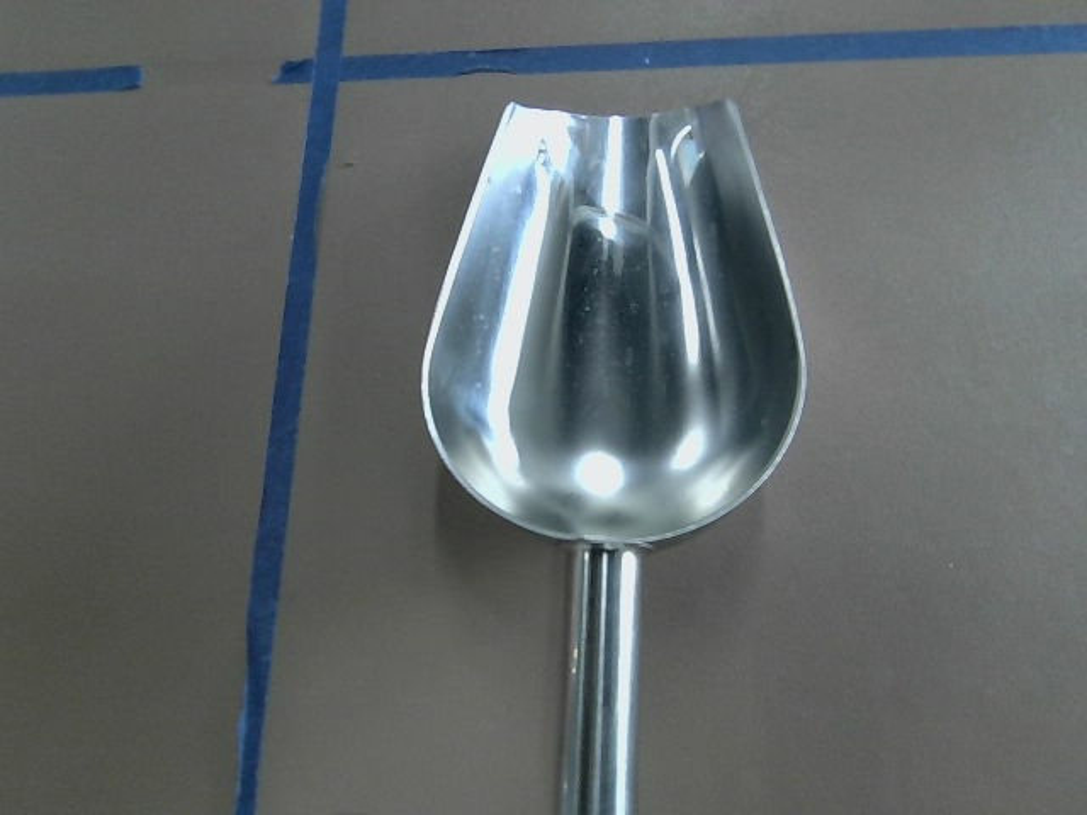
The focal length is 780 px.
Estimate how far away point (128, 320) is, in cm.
27.2
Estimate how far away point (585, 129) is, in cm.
25.3
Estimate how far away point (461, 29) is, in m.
0.279
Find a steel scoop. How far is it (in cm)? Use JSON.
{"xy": [613, 364], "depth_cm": 23.4}
